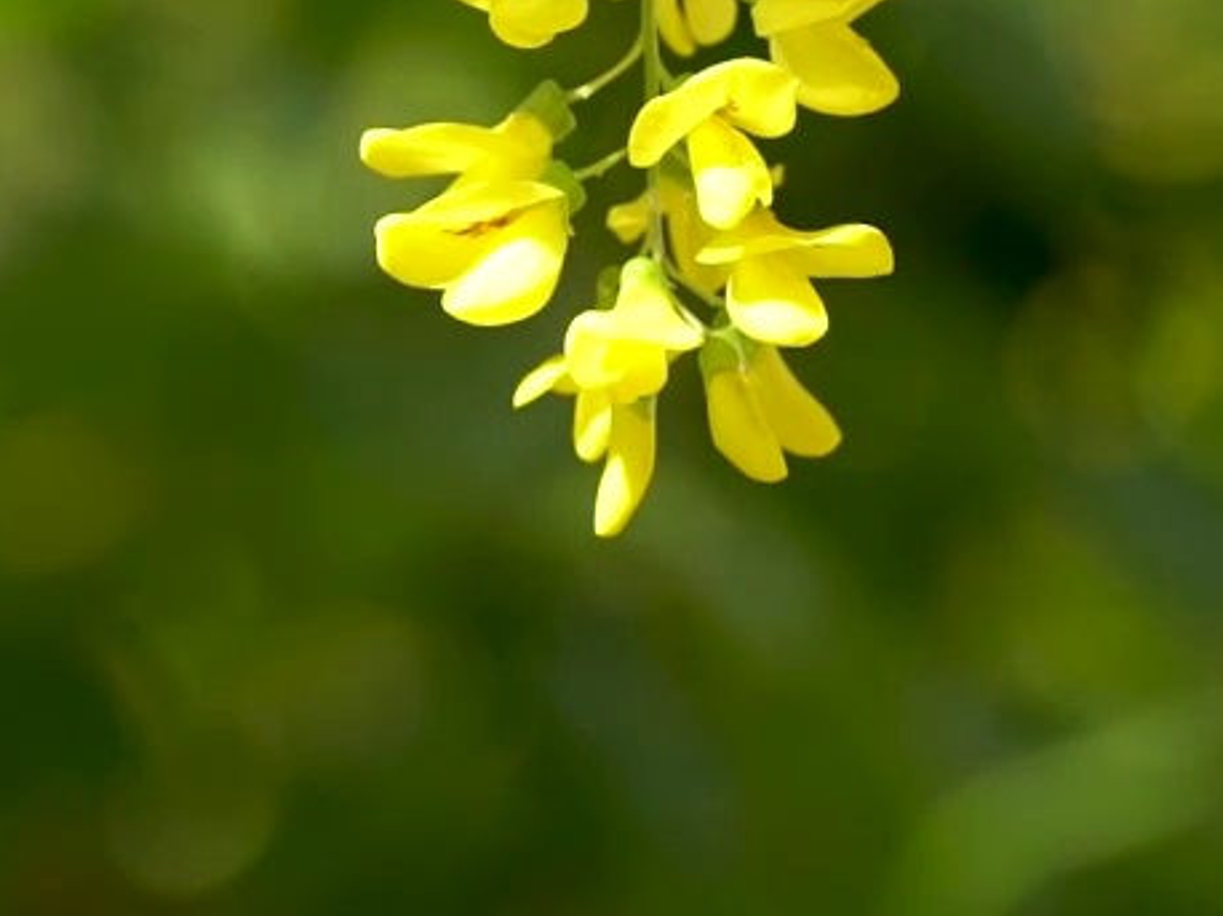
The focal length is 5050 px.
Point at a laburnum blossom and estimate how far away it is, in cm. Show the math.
Position in the image: (618, 383)
Edges: (594, 530), (639, 257)
Size in pixels = sqrt((639 - 594)^2 + (530 - 257)^2) = 277 px
Real size: about 2.8 cm
Depth = focal length * real size / size in pixels = 5050 * 2.8 / 277 = 51.0 cm
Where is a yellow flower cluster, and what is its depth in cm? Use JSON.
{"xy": [682, 1], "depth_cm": 57.3}
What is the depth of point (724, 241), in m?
0.53
